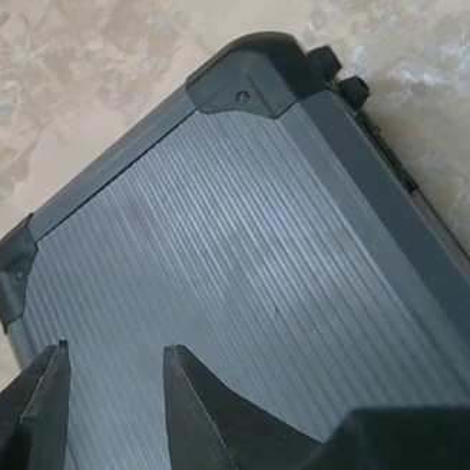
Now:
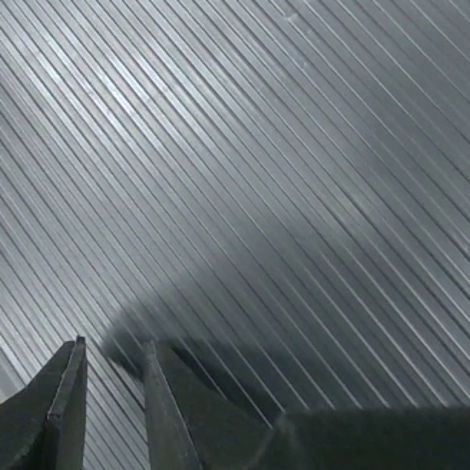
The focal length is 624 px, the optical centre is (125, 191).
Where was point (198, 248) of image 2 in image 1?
out of view
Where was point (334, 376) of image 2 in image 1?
out of view
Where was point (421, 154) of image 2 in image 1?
out of view
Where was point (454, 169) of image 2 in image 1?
out of view
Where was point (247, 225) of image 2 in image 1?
out of view
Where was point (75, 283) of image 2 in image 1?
out of view
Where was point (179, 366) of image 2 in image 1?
on the gripper
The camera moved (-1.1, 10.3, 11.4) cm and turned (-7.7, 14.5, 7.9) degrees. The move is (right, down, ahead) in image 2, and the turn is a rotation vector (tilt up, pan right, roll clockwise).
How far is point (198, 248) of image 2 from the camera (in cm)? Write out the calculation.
Match in image 1: out of view, so can't triangulate
Estimated depth ≈ 14.8 cm
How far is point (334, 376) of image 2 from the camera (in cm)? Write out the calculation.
Match in image 1: out of view, so can't triangulate
Estimated depth ≈ 13.6 cm
